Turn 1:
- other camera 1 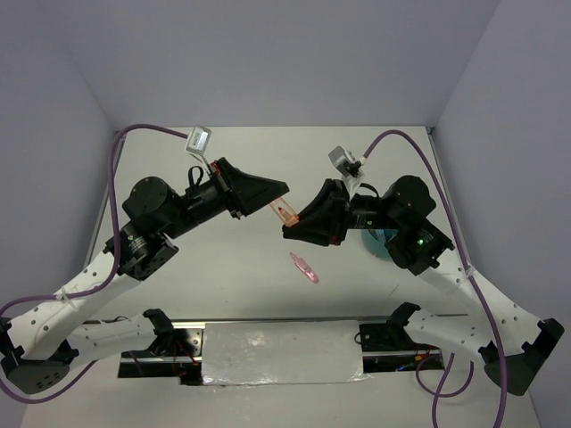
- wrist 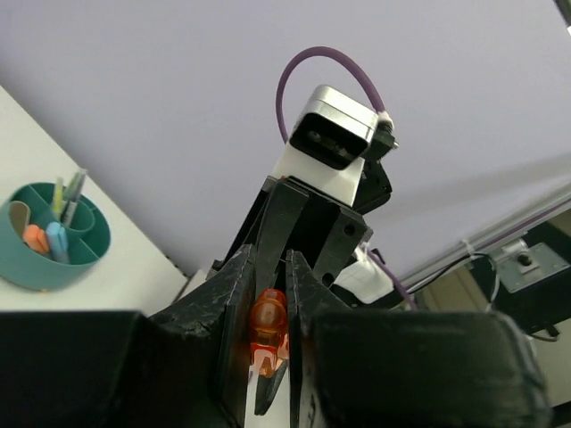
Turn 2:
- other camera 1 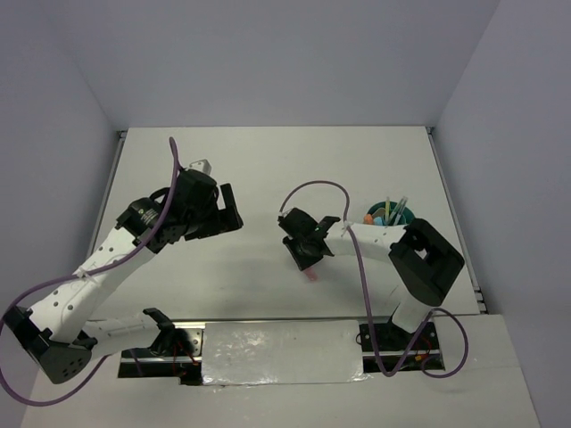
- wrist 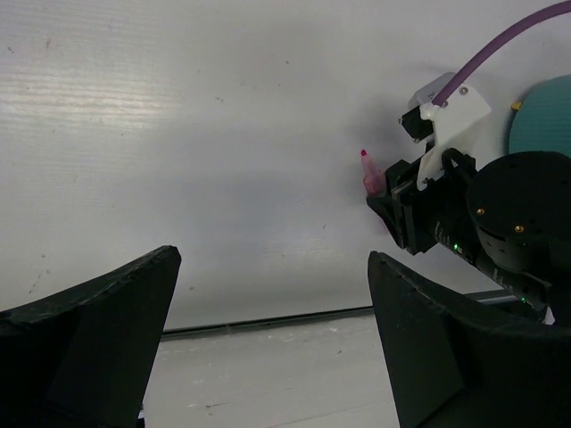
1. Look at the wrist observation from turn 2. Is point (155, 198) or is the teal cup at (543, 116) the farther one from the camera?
The teal cup at (543, 116)
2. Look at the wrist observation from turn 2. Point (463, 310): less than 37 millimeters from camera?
No
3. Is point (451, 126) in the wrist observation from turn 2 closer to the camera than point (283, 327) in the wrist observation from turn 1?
No
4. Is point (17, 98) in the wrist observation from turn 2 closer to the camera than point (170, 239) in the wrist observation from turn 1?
Yes
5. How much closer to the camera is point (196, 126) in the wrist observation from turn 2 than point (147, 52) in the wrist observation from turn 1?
351 millimeters
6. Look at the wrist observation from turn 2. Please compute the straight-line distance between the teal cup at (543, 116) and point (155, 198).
Around 440 millimeters
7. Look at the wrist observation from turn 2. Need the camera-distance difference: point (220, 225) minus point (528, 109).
Around -60 millimeters
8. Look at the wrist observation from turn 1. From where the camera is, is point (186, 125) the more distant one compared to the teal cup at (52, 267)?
Yes
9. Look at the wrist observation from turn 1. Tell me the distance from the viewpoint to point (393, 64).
Around 628 millimeters
